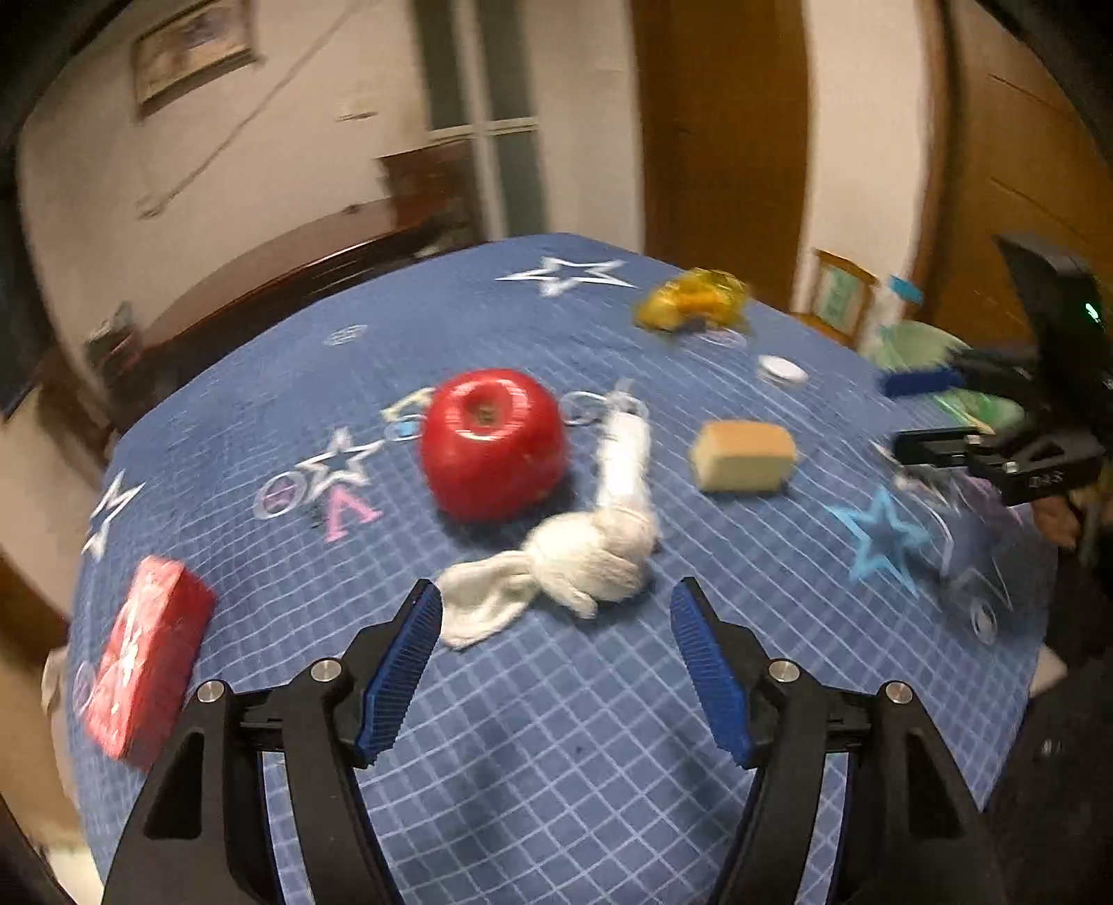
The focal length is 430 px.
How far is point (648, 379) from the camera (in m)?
0.30
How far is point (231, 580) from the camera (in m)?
0.20
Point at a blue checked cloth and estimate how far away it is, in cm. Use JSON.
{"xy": [554, 765], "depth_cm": 13.6}
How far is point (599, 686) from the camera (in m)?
0.16
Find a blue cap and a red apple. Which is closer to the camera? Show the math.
Blue cap: pixel (902, 287), depth ≈ 90.1 cm
Red apple: pixel (492, 438), depth ≈ 18.6 cm
Depths: 18.6 < 90.1
Answer: red apple
